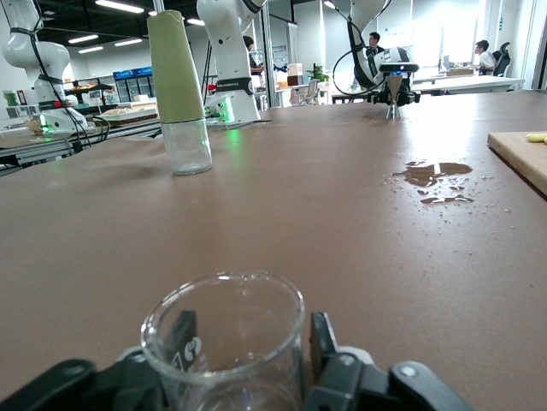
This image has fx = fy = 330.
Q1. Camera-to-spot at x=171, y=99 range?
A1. 49.6 cm

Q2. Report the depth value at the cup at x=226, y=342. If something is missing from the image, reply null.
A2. 14.8 cm

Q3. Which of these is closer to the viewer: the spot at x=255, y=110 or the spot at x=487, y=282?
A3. the spot at x=487, y=282

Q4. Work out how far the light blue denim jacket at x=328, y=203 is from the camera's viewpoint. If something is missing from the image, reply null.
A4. null

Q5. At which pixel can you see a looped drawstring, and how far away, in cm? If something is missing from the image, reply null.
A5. null

